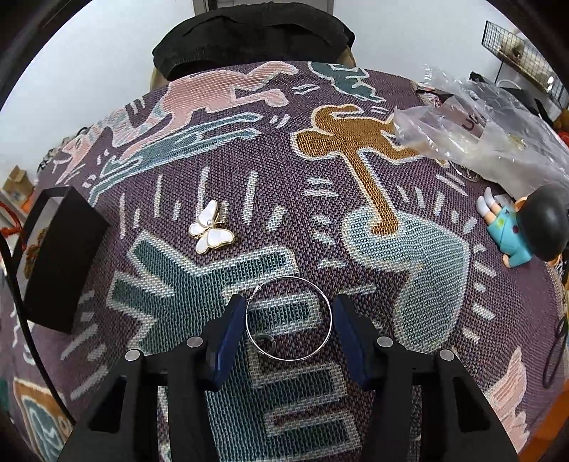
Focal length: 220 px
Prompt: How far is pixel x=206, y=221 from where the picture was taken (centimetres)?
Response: Maybe 14.9cm.

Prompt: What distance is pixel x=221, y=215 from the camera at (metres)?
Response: 0.158m from the camera.

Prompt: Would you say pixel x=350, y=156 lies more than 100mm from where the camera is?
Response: yes

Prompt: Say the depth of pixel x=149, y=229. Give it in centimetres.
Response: I'd estimate 15.4cm.

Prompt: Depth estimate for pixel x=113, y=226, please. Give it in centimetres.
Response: About 15.8cm from the camera.

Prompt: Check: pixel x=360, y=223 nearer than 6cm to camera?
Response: no

